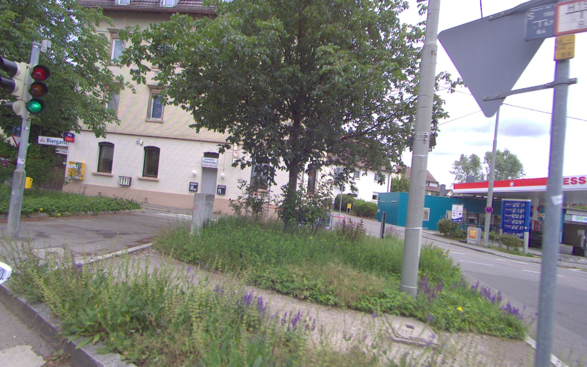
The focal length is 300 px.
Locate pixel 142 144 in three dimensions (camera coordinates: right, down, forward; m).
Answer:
(-9.55, -2.83, 18.87)

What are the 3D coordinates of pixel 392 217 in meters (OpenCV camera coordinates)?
(11.22, 2.88, 34.74)

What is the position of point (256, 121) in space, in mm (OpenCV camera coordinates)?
(-922, -1656, 7357)

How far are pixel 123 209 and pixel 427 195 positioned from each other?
1102 cm

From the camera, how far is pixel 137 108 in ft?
62.3

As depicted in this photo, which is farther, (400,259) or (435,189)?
(435,189)

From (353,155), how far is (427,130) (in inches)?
136

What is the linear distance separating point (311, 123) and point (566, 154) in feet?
21.5

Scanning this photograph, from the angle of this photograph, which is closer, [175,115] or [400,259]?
[400,259]

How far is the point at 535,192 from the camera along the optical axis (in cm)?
2481

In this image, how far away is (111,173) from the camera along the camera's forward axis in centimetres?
1914

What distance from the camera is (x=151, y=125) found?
741 inches

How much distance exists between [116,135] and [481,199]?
117 feet

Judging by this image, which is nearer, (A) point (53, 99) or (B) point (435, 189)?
(A) point (53, 99)

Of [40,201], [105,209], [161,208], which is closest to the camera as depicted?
[40,201]

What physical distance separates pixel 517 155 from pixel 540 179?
83.9ft

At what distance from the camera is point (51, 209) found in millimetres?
8348

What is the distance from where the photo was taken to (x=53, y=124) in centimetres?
1008

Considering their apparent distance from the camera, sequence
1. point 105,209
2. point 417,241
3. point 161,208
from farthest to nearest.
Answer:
1. point 161,208
2. point 105,209
3. point 417,241

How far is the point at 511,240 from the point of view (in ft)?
62.8

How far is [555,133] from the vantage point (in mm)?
1813

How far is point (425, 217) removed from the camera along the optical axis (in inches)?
185

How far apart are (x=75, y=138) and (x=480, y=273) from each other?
22.9 metres
